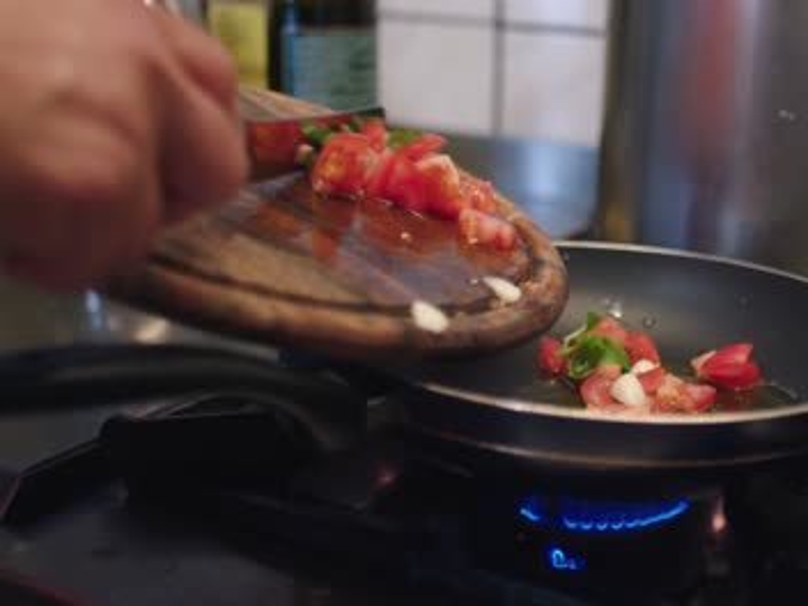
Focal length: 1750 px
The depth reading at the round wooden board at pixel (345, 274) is eighty-one centimetres.
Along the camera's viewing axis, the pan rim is seventy-nine centimetres out.
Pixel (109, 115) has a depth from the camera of sixty-five centimetres.
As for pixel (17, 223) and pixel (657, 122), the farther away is pixel (657, 122).
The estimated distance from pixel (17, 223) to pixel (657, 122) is fifty-four centimetres.
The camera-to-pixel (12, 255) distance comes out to sixty-six centimetres.
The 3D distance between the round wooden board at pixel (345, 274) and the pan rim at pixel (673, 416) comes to sixteen centimetres.
